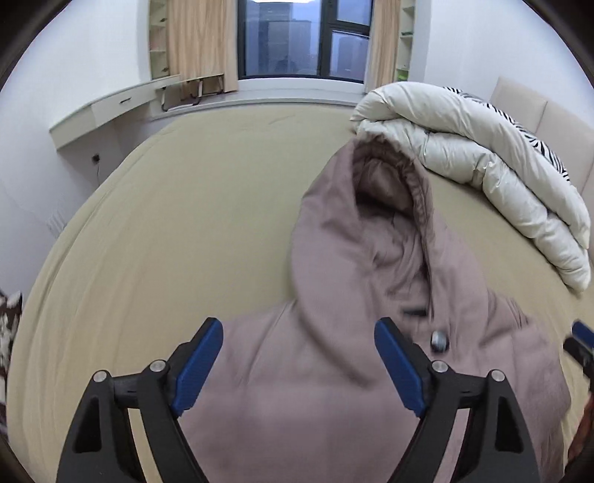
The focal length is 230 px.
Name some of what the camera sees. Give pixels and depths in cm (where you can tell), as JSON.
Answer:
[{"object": "bed", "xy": [167, 238], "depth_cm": 32.7}, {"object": "headboard", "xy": [538, 123]}, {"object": "wall desk", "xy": [111, 112]}]

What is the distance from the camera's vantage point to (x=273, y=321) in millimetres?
206

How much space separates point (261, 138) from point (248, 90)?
79.38 inches

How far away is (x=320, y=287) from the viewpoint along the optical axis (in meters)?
0.209

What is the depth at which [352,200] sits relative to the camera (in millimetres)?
242

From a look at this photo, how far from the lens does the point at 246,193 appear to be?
42.0cm

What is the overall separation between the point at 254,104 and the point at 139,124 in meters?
1.104

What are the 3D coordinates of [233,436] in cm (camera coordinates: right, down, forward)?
(-5.1, 14.1, 13.4)

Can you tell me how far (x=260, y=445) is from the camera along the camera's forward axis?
5.15 inches

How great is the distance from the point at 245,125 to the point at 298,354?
0.849 meters

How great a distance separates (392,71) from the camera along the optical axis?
1.780 meters

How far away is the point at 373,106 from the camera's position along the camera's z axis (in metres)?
0.601

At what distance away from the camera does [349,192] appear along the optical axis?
244 millimetres

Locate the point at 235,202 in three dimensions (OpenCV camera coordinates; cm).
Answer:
(-11.4, -10.0, 39.7)

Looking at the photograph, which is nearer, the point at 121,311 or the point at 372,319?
the point at 372,319

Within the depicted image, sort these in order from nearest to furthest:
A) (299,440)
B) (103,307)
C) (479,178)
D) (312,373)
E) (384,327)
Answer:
(384,327)
(299,440)
(312,373)
(103,307)
(479,178)

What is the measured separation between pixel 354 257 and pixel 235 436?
0.200m

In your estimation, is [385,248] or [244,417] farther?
[385,248]
